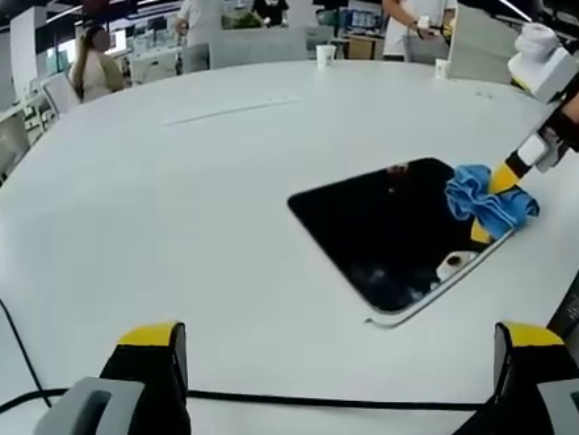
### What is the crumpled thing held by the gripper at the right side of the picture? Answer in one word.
Cloth

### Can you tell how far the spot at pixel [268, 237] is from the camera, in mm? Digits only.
271

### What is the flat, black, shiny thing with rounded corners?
It looks like a tablet or a similar flat device with a glossy black screen.

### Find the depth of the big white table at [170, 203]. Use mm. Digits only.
328

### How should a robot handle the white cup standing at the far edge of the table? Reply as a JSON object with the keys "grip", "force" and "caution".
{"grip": "around the sides", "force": "light", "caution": "keep it upright in case there is liquid inside"}

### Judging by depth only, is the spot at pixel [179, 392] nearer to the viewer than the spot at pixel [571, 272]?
yes

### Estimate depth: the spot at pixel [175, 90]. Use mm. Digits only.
907

